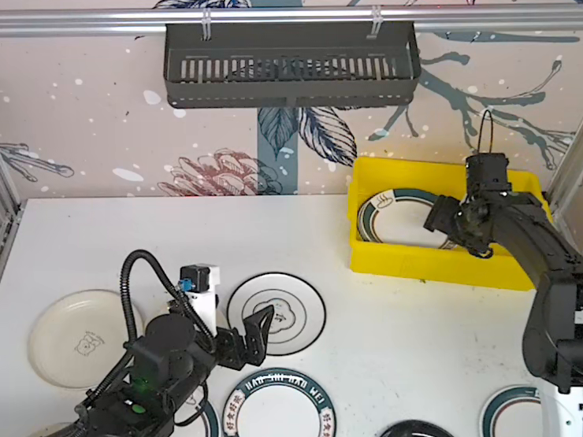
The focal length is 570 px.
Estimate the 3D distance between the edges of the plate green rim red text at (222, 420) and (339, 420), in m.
0.185
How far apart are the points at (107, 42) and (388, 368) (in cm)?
75.7
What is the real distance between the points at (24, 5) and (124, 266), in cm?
59.8
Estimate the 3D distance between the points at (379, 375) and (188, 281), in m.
0.429
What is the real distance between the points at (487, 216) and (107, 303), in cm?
68.7
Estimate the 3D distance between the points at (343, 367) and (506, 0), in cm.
68.3
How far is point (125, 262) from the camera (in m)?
0.625
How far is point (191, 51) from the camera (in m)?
0.982
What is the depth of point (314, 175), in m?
1.254
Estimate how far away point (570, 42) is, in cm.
101.9
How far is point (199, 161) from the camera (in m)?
1.231
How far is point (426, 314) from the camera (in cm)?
107.7
